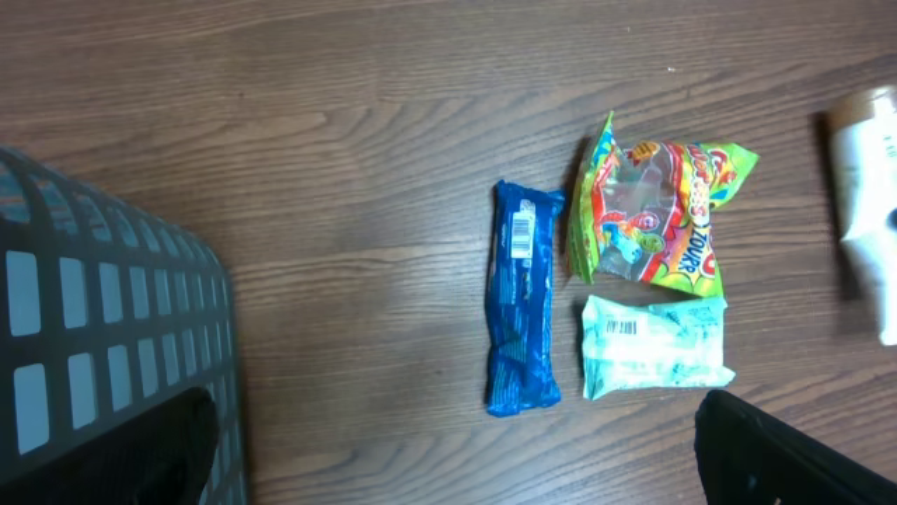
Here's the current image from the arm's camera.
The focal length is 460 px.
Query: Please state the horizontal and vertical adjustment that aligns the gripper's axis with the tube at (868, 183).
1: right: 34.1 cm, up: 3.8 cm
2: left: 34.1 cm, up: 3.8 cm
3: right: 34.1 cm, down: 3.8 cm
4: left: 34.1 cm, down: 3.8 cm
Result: 3
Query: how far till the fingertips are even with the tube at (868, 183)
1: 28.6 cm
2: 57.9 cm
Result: 1
